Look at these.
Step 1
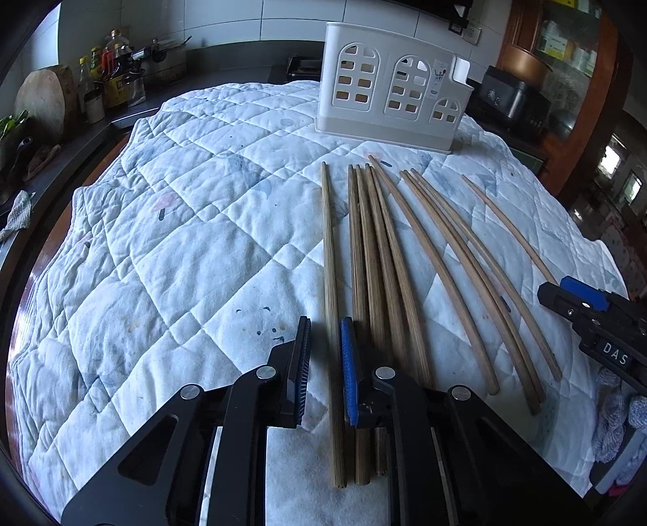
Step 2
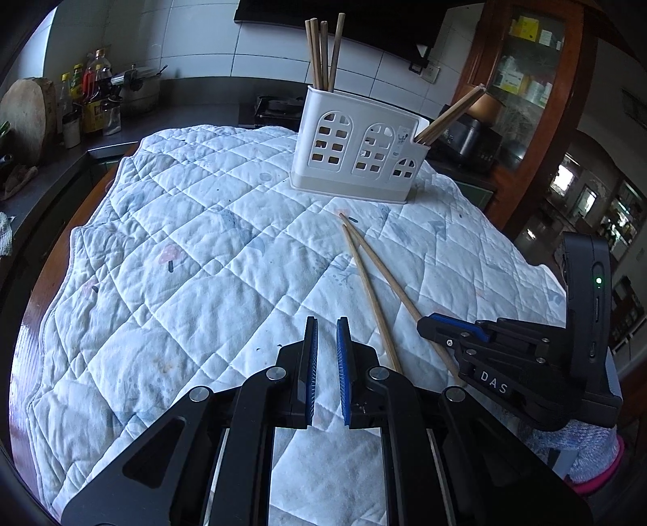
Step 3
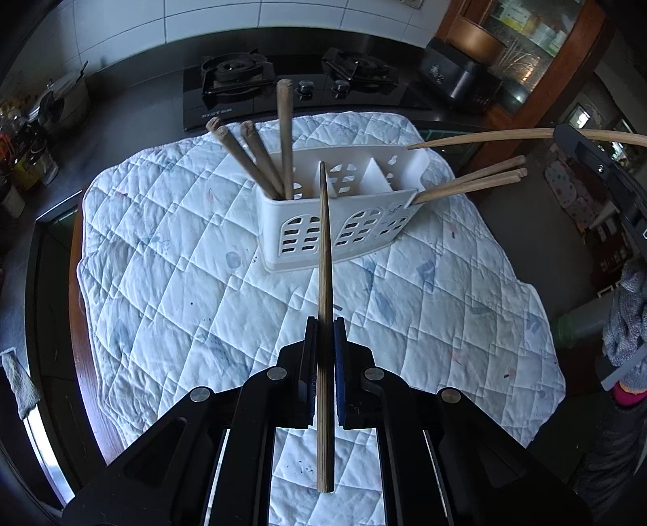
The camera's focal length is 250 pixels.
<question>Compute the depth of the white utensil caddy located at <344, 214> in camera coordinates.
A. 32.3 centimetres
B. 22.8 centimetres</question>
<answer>B</answer>
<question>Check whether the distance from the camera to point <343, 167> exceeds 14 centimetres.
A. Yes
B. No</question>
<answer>A</answer>
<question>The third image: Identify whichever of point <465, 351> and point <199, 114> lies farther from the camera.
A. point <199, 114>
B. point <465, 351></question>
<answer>A</answer>
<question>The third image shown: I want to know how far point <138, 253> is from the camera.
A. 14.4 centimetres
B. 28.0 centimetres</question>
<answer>B</answer>
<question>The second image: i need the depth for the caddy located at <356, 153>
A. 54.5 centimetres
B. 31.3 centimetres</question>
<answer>B</answer>
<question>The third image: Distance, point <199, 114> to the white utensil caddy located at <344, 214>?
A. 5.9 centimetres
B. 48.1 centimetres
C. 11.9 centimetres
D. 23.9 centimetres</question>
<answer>B</answer>
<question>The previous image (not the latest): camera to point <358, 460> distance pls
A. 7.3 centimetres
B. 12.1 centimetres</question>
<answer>B</answer>
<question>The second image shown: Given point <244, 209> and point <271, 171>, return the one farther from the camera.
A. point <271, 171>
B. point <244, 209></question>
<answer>A</answer>
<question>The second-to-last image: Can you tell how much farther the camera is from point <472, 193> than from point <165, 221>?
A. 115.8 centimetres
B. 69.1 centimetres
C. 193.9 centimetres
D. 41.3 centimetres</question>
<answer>B</answer>
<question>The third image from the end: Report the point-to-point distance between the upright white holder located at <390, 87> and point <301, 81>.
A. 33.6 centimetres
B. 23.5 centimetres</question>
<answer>A</answer>
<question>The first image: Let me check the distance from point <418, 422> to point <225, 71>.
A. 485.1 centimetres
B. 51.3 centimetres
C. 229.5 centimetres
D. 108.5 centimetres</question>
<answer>D</answer>
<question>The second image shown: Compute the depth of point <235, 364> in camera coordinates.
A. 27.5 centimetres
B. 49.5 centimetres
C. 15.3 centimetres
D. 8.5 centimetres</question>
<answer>C</answer>
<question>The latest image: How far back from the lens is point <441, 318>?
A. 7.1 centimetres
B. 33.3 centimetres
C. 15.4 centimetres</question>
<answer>B</answer>
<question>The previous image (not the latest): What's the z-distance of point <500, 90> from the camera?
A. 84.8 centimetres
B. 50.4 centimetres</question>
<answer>A</answer>
